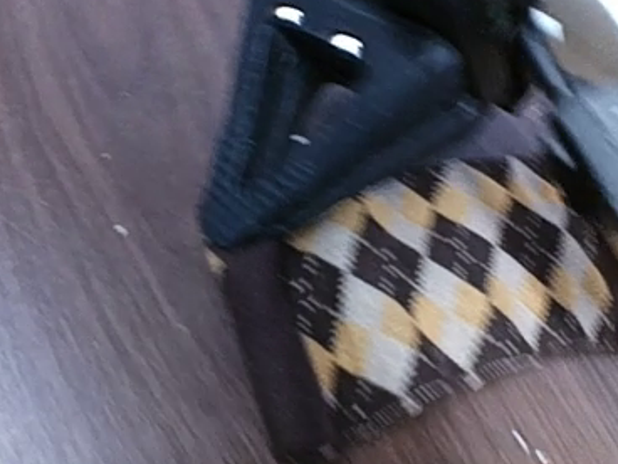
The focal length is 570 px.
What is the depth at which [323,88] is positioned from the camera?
178 mm

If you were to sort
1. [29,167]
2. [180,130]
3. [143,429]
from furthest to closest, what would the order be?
[180,130]
[29,167]
[143,429]

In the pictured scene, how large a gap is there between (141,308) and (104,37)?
11.3 cm

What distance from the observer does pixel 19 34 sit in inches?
7.66

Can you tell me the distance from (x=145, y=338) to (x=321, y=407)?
0.051 meters

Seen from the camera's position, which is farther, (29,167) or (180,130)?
(180,130)

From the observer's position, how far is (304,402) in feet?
0.469

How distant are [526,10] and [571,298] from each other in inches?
4.01

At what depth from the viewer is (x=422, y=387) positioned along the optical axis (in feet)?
0.511

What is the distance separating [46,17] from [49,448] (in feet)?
0.540

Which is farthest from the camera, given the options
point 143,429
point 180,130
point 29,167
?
point 180,130

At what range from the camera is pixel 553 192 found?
0.207 metres

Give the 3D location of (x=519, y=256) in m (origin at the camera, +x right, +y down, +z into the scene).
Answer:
(0.071, 0.008, 0.184)

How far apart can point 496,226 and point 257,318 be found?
0.089 m

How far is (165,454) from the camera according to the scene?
13.5 cm

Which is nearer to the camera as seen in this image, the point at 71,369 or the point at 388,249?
the point at 71,369

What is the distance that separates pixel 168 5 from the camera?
0.219m

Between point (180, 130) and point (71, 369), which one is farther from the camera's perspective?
point (180, 130)

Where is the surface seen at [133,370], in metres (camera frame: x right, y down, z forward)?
(-0.047, 0.037, 0.144)

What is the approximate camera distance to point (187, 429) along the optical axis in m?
0.140

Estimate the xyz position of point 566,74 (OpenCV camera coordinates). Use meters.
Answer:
(0.064, -0.038, 0.127)

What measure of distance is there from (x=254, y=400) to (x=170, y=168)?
0.257ft

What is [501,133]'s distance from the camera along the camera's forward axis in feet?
0.733
